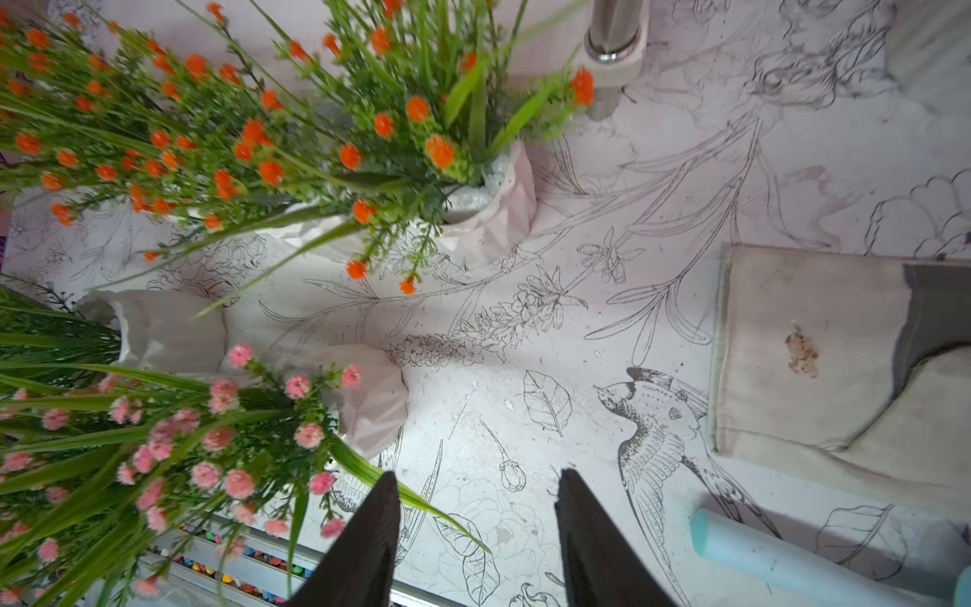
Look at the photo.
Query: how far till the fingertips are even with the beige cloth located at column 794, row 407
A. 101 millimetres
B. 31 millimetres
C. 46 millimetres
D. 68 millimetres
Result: A
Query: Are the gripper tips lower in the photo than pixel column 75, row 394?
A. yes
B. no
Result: A
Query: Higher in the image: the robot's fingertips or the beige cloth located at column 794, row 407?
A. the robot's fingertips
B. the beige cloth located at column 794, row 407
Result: B
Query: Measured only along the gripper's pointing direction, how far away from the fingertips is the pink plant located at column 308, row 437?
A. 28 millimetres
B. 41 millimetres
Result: B
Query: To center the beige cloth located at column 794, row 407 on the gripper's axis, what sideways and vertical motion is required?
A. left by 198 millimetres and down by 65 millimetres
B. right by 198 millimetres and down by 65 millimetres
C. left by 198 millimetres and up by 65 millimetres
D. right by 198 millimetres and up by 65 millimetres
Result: B
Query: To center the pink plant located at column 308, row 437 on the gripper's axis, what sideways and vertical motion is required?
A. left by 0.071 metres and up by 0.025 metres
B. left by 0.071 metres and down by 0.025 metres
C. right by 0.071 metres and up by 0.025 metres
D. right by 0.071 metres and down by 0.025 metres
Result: B
